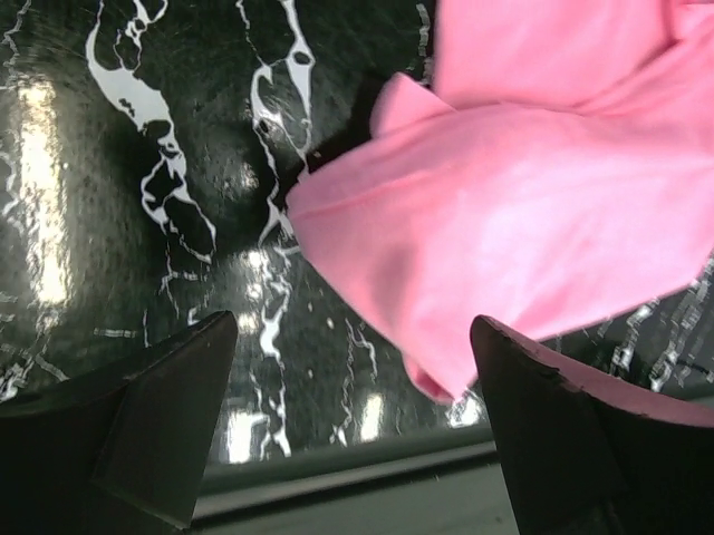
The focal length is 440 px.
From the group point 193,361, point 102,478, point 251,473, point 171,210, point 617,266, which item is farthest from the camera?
point 617,266

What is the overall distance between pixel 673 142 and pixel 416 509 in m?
0.281

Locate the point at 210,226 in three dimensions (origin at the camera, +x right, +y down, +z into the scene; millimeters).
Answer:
(-62, -19, 180)

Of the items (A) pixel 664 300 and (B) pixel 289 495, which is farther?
(A) pixel 664 300

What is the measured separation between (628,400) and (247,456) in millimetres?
201

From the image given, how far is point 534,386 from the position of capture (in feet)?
0.326

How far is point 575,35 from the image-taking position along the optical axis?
20.6 centimetres

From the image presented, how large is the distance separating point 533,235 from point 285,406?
0.506 feet

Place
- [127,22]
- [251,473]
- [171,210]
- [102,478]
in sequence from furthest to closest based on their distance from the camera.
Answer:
1. [251,473]
2. [171,210]
3. [127,22]
4. [102,478]

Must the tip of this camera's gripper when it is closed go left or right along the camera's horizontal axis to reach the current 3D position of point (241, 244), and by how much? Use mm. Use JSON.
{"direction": "left", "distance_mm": 49}

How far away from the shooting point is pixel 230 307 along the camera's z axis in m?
0.196

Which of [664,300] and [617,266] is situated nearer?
[617,266]

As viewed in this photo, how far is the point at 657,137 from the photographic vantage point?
23.0 centimetres

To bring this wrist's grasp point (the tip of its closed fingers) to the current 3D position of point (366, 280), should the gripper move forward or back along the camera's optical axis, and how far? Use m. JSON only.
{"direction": "forward", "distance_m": 0.029}

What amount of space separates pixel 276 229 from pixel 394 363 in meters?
0.107

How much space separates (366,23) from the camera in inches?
6.89

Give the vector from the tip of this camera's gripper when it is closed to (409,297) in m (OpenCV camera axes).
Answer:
(0.023, -0.009, 0.029)

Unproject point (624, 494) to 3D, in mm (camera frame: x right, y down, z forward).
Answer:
(41, 34, 66)

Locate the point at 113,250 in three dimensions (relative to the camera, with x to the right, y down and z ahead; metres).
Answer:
(-0.096, -0.008, 0.168)

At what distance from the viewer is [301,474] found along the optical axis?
0.250 metres

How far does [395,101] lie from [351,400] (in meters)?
0.159

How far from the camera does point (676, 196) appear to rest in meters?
0.271

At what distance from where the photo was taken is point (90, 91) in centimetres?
14.8

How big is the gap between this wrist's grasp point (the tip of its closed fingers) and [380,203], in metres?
0.051

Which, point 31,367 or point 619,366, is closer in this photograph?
point 31,367

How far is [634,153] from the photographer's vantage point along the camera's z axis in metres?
0.219
